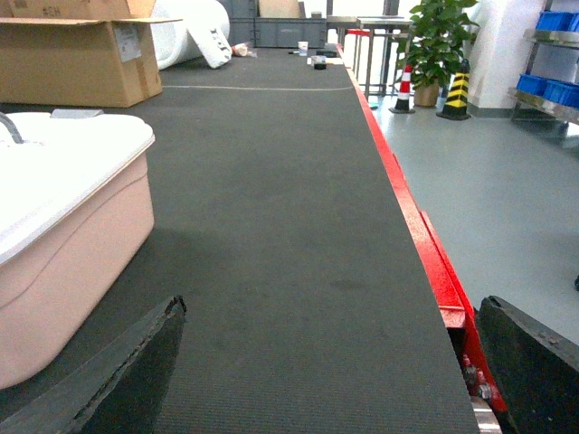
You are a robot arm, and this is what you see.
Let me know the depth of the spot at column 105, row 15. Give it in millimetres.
1093
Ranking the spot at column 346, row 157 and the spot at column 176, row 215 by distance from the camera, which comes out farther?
spot at column 346, row 157
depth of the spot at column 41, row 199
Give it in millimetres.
276
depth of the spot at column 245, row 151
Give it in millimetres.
821
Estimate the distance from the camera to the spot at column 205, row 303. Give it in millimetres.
397
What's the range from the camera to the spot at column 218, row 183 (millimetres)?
668
